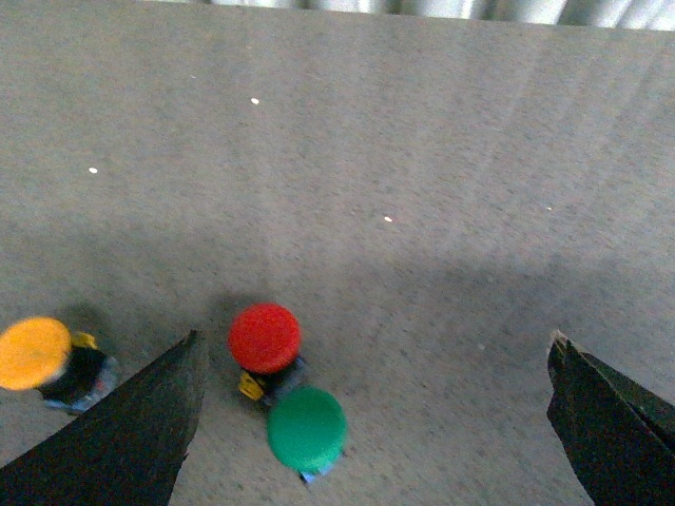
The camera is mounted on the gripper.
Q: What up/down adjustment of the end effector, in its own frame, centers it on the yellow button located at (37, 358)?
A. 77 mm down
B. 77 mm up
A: A
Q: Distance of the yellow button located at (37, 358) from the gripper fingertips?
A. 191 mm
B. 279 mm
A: A
